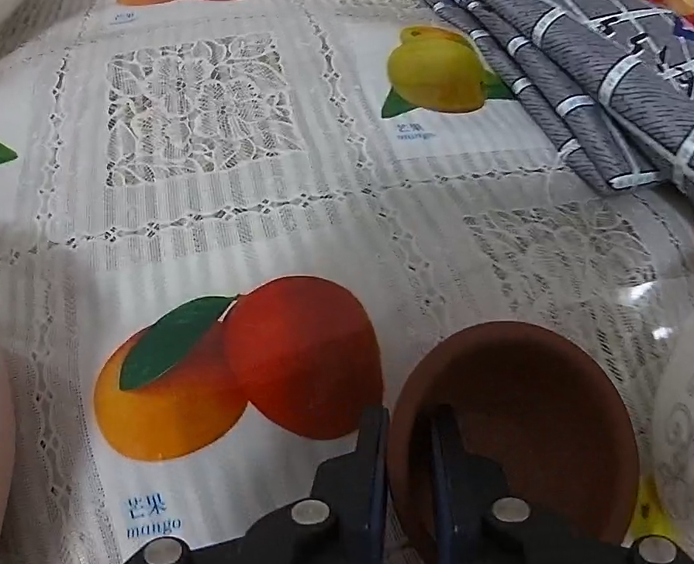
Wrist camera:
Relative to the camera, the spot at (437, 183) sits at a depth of 179 millimeters.
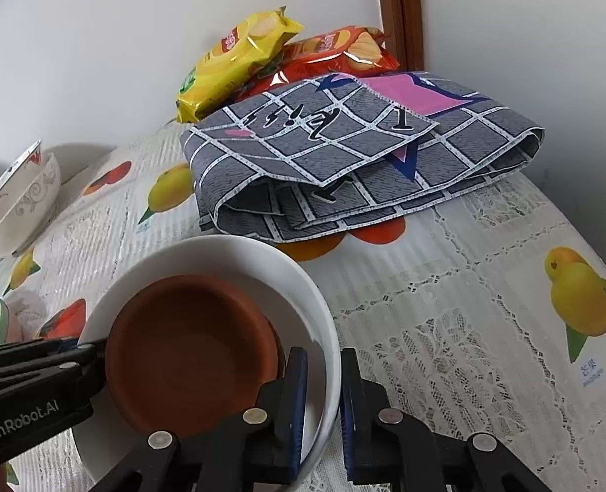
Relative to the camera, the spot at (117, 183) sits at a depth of 330 millimeters.
